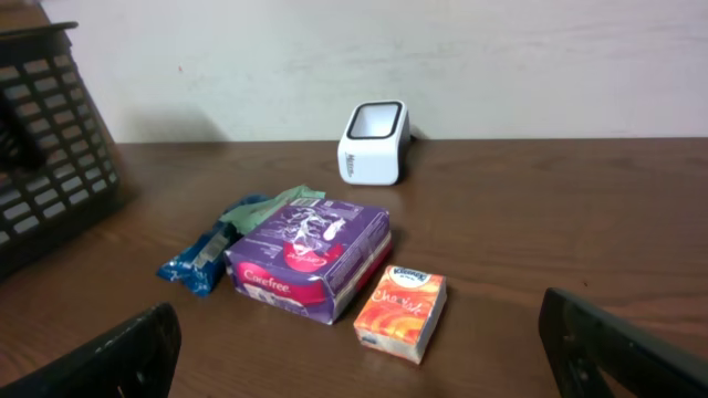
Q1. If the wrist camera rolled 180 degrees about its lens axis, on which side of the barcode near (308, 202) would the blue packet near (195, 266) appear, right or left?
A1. right

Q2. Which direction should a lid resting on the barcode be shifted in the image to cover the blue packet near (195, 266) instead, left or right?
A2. left

